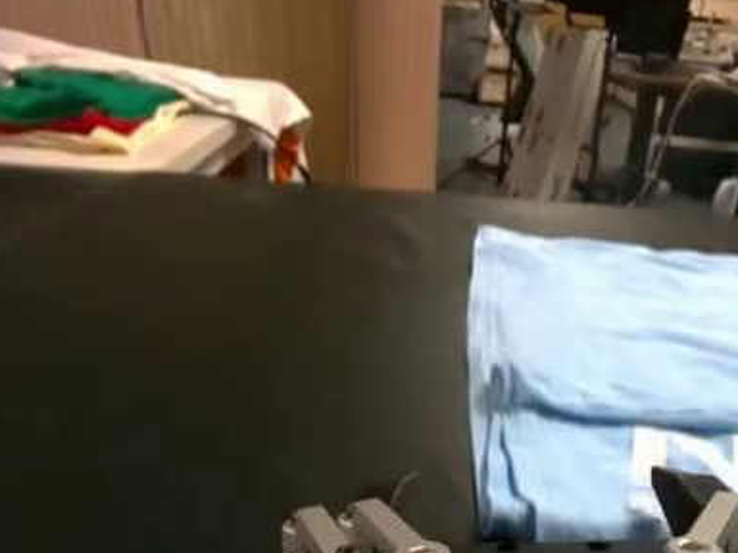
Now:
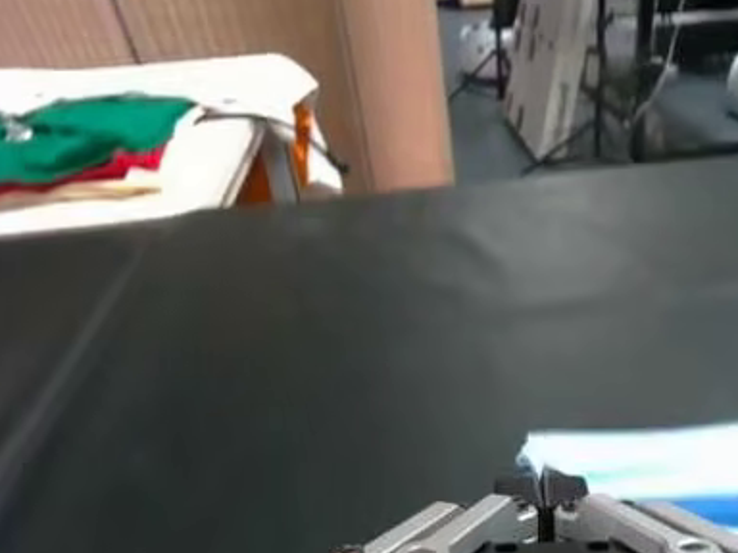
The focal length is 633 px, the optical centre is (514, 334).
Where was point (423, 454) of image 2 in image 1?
[292, 372]
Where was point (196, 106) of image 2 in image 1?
[184, 99]
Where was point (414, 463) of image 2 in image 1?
[279, 377]
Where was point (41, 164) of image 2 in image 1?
[13, 107]
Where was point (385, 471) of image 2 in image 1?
[249, 379]
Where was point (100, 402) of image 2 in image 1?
out of view
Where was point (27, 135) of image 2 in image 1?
[9, 83]
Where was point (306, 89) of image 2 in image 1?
[299, 116]
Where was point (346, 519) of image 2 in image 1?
[195, 408]
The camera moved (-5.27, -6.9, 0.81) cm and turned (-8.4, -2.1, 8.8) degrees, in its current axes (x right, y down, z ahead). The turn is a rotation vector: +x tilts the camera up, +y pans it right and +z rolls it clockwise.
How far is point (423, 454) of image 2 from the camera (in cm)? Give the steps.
In image 1: (292, 372)
Lens distortion: small
With the camera's turn undone = (292, 372) rotated by (8.4, 2.1, -8.8) degrees = (319, 311)
Parallax in y = 311 - 454 = -143 px
Pixels from centre = 311 - 334 = -23 px
Depth = (focal length * move down - pixels from centre * move ahead) / parallax = (633 * (-6.9) - (-23) * 0.81) / (-143) = (-4367.7 - (-18.63)) / (-143) = -4349.07 / (-143) = 30.4 cm
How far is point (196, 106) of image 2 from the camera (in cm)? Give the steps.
In image 1: (184, 99)
Lens distortion: small
With the camera's turn undone = (184, 99) rotated by (8.4, 2.1, -8.8) degrees = (153, 49)
Parallax in y = 49 - 106 = -57 px
Pixels from centre = 49 - 334 = -285 px
Depth = (focal length * move down - pixels from centre * move ahead) / parallax = (633 * (-6.9) - (-285) * 0.81) / (-57) = (-4367.7 - (-230.85)) / (-57) = -4136.85 / (-57) = 72.6 cm
